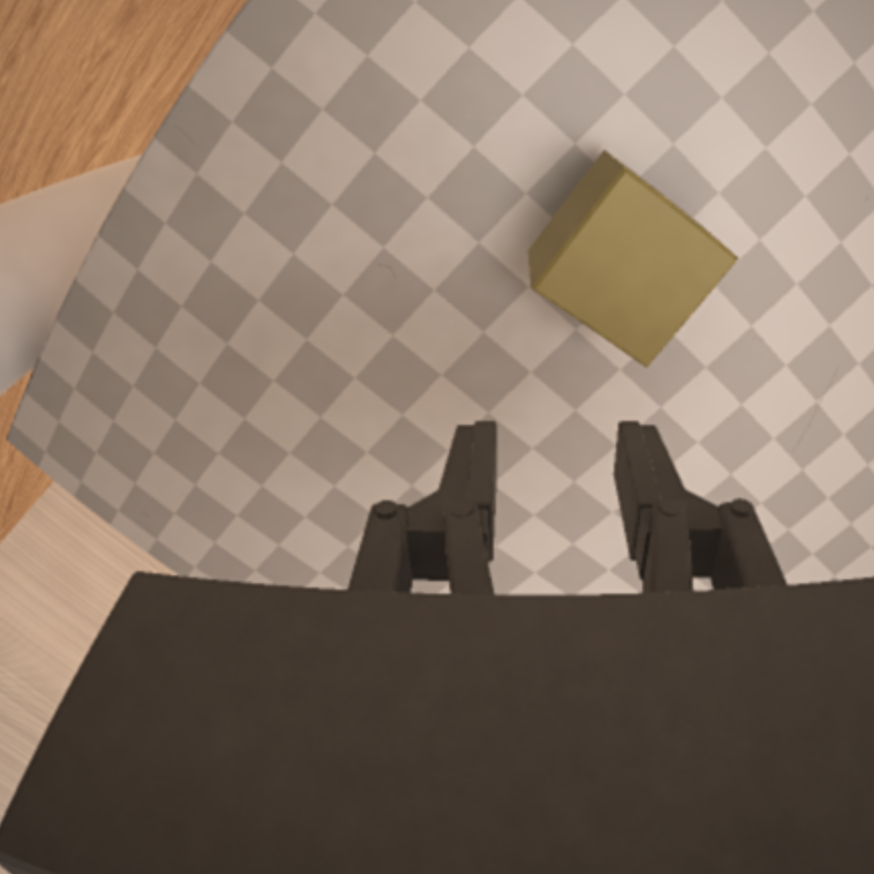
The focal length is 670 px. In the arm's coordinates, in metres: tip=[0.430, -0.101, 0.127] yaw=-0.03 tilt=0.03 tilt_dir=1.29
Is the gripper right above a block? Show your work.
Block: pixel (627, 261)
Going straight down, the gripper lands at: (542, 317)
Offset right in the image ≈ 0.022 m
Offset up in the image ≈ 0.035 m
Image right, in the arm's axes = (cos(yaw), sin(yaw)) = (cos(-0.03), sin(-0.03)) = (1.000, -0.030)
Image up, in the arm's axes = (-sin(yaw), cos(yaw)) = (0.030, 1.000)
Move = offset right × image right + offset up × image up = 0.022 × (1.000, -0.030) + 0.035 × (0.030, 1.000) = (0.023, 0.034) m
Target = tip + move = (0.430, -0.101) + (0.023, 0.034) = (0.453, -0.067) m
Distance to move = √(0.023² + 0.034²) = 0.041 m
Lined up (within 0.02 m)? 0.041 ≥ 0.02, so no
